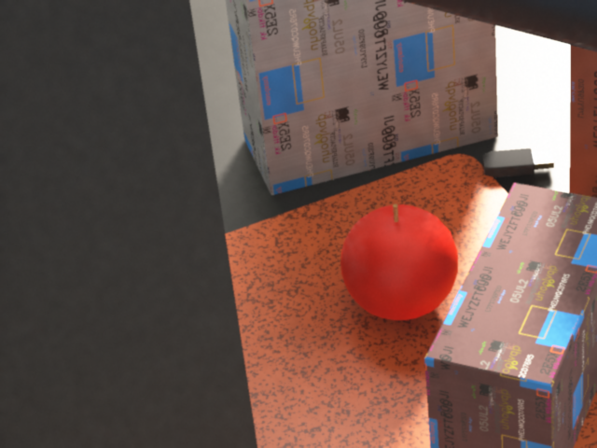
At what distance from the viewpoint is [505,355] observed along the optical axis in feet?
2.679

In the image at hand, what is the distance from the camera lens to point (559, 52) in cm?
114.3

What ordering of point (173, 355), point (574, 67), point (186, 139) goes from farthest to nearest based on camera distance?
point (574, 67)
point (173, 355)
point (186, 139)

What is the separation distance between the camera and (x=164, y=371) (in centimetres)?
78.0

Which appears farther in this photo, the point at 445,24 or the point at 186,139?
the point at 445,24

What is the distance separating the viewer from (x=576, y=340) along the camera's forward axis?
833mm

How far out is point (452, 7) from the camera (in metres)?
0.523

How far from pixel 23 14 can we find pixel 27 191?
80 mm

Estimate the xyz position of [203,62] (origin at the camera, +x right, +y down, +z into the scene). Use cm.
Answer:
(-6.2, -10.7, 117.1)

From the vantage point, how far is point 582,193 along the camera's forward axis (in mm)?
990

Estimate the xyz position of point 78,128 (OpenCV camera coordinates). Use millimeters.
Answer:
(-85, -37, 690)

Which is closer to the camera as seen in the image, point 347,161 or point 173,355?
point 173,355

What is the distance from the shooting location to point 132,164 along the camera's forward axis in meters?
0.709

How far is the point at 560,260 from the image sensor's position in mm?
863

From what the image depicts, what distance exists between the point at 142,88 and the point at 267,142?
0.344m

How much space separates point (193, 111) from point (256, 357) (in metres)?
0.269

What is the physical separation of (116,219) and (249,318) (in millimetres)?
257
